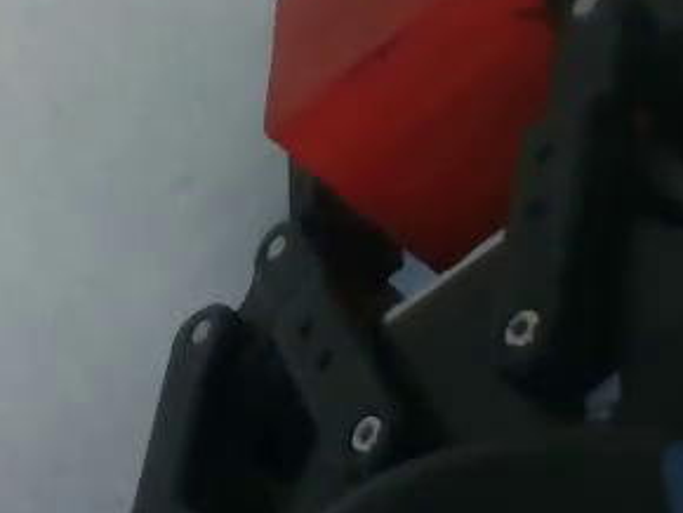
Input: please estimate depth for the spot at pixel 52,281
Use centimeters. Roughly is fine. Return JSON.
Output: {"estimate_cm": 32}
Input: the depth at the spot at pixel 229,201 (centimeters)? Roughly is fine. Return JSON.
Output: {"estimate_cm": 30}
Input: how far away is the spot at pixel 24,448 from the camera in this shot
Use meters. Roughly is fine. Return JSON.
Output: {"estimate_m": 0.36}
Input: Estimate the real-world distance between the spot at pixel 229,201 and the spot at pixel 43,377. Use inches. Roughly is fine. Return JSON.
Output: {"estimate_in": 3}
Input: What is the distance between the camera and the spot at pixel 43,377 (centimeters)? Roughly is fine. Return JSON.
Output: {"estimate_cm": 34}
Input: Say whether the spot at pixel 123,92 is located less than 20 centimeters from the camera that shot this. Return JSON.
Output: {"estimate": false}
